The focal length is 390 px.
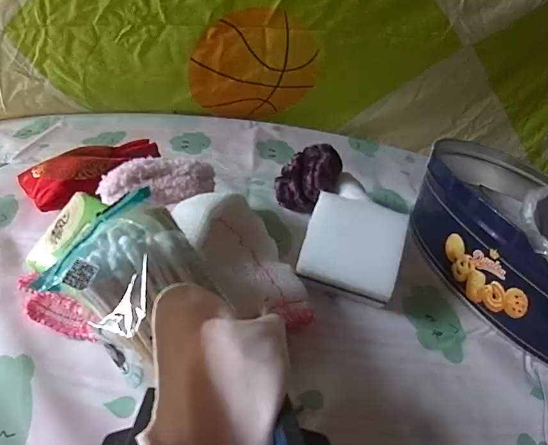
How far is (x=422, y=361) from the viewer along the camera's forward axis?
0.652 feet

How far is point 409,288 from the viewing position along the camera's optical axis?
0.835 feet

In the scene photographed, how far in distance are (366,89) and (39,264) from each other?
413mm

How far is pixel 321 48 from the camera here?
41.5 cm

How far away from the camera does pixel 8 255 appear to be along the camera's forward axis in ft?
0.70

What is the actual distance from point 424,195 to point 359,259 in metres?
0.13

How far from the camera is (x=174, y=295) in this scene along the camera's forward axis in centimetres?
12.0

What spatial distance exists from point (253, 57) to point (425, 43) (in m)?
0.20

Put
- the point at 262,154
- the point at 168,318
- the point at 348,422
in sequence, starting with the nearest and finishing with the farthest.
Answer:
the point at 168,318
the point at 348,422
the point at 262,154

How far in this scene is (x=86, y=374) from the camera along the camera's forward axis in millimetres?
154

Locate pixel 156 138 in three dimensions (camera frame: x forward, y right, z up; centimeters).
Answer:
(41.5, -12.7, 9.7)

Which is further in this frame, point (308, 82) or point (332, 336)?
point (308, 82)

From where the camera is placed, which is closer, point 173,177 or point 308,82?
point 173,177

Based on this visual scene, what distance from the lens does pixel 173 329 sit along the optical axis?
11.0 centimetres

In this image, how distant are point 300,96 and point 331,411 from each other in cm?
38.1

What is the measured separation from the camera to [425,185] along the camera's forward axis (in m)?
0.31

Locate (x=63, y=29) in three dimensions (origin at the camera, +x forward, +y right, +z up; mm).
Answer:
(368, -227, 240)

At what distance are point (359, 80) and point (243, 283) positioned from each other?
0.35 metres

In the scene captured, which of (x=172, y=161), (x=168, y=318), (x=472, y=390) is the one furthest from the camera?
(x=172, y=161)

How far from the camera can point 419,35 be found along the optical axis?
40.5cm

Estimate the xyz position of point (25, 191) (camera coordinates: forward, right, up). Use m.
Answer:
(0.266, -0.194, 0.033)

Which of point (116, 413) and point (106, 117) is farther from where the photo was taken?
point (106, 117)
